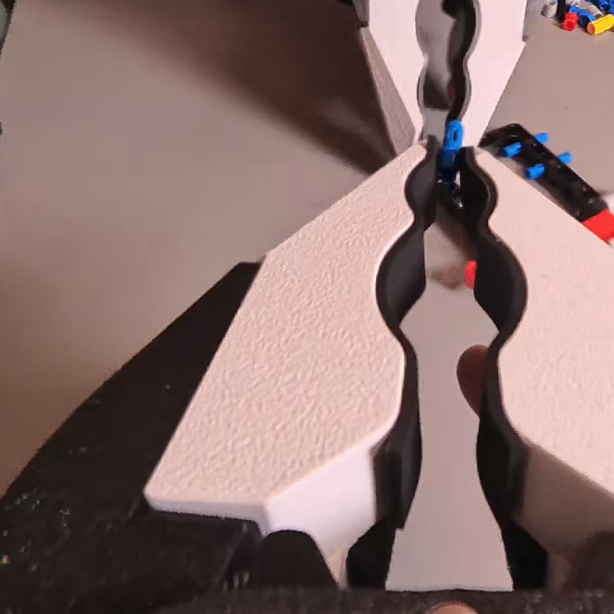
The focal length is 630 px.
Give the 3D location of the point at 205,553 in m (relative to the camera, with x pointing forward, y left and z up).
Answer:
(0.068, 0.008, -0.023)

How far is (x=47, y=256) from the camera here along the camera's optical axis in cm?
26.6

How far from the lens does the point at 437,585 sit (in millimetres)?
183

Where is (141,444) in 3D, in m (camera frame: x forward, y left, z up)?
(0.079, 0.017, -0.014)

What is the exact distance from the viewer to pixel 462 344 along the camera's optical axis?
0.219 metres

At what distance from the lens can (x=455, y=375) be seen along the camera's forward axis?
0.214m

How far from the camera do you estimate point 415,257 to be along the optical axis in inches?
4.01

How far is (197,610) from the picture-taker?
0.060 metres

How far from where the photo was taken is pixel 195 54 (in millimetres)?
327

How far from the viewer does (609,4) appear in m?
0.308

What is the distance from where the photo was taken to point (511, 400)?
0.241 ft
